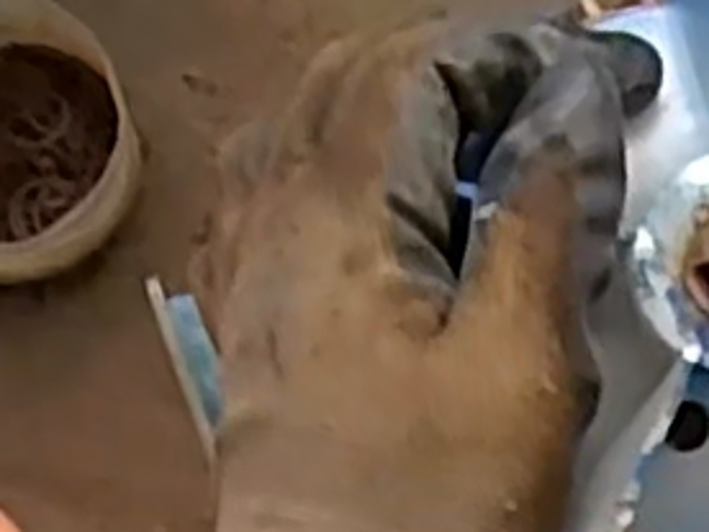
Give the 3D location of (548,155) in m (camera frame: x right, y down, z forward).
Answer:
(0.040, -0.023, 0.322)

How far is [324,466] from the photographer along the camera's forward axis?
31.0 centimetres

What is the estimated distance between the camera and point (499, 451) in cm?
30.2

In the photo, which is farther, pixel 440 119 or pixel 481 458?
pixel 440 119

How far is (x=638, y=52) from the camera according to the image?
0.35 meters

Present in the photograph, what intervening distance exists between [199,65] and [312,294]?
0.45m

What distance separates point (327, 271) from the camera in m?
0.32

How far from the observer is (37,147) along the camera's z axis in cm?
69.4

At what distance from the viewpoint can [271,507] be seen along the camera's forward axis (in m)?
0.32

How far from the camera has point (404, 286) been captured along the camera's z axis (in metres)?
0.32

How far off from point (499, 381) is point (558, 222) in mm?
35

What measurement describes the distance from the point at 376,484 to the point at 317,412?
0.02 meters

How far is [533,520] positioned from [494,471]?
17mm

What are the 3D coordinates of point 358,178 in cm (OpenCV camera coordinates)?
(0.1, -1.8, 33.0)

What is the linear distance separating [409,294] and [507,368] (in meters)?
0.03

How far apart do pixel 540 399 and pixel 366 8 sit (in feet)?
1.53

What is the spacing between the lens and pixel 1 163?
686mm

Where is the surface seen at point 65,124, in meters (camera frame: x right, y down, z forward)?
(-0.132, -0.064, 0.700)

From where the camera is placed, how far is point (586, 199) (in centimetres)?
32.0
